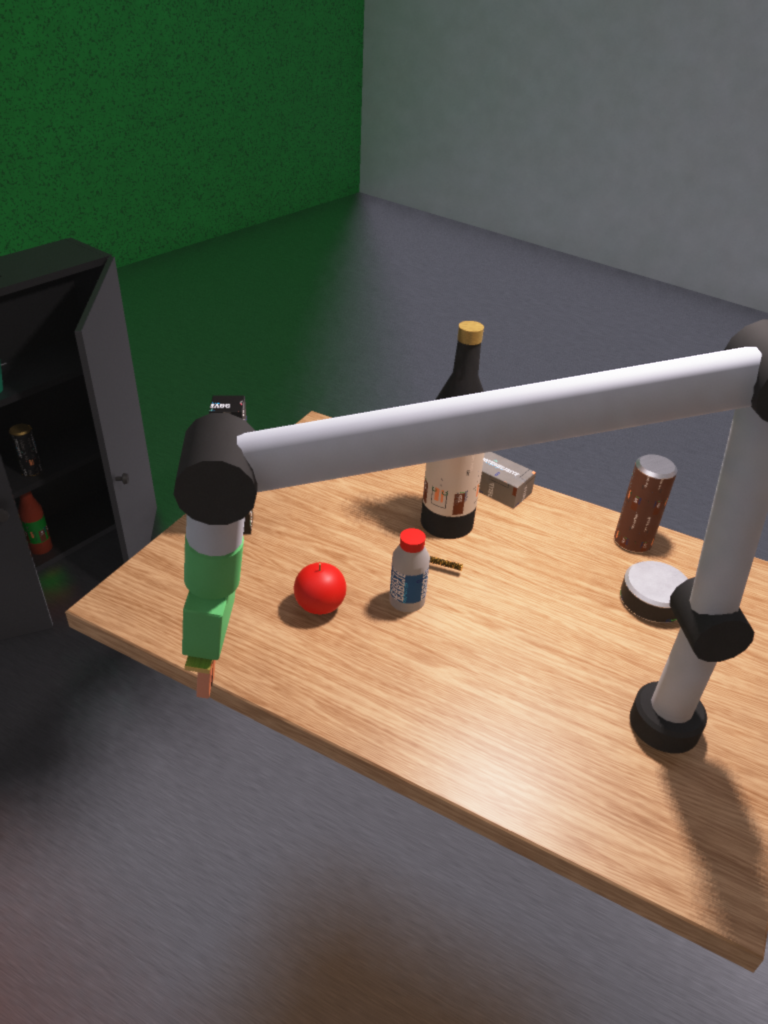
(1) What's the camera depth reading for the bottle at x=409, y=572? No need to be exact.
Solution: roughly 936 millimeters
(2) What's the camera depth reading for the can at x=651, y=590? No need to be exact.
Solution: roughly 978 millimeters
(3) What's the camera depth reading for the box at x=505, y=480? No need to be exact.
Solution: roughly 1140 millimeters
(4) What's the camera depth reading for the spot at pixel x=398, y=556? No need to be exact.
Solution: roughly 937 millimeters
(5) What's the camera depth reading for the spot at pixel x=503, y=981? No need to be exact.
Solution: roughly 1404 millimeters
(6) What's the camera depth reading for the spot at pixel x=703, y=27? No need to be exact.
Solution: roughly 3445 millimeters
(7) For this image, determine the depth of the spot at pixel x=245, y=527. No need to be exact.
Solution: roughly 1071 millimeters
(8) Quick one: the spot at pixel x=655, y=482 nearer the lens than the spot at pixel x=399, y=704? (yes/no)
Solution: no
